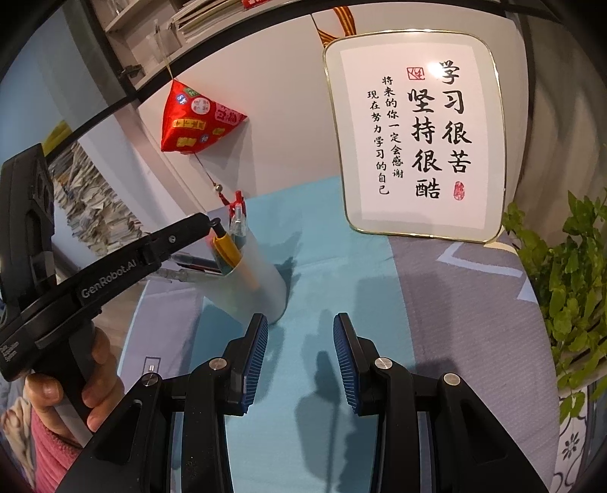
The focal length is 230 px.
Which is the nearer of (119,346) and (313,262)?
(313,262)

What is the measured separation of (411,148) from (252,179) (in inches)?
20.10

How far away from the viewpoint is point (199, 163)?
1.938 ft

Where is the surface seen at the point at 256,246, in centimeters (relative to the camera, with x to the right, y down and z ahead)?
(-4.1, -1.1, 20.9)

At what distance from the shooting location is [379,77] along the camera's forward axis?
18.0cm

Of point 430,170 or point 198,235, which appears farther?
point 430,170

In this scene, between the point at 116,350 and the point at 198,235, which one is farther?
the point at 116,350

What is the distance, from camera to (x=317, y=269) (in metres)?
0.27

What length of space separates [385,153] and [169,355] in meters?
0.37

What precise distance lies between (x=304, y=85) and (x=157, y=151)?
0.46 m

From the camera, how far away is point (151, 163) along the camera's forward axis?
540 millimetres

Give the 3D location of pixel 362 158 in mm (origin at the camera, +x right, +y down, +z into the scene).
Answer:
(67, -112, 237)

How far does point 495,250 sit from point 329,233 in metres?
0.21

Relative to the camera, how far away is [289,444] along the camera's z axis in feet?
0.52

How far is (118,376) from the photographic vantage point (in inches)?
10.37

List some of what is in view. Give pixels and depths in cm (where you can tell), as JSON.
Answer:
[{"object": "potted plant", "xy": [569, 288]}, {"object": "framed calligraphy board", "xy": [417, 133], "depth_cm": 19.4}, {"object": "cup", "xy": [262, 288], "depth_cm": 21.7}]

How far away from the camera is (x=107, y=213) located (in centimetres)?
82.4

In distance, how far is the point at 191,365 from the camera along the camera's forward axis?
0.801ft
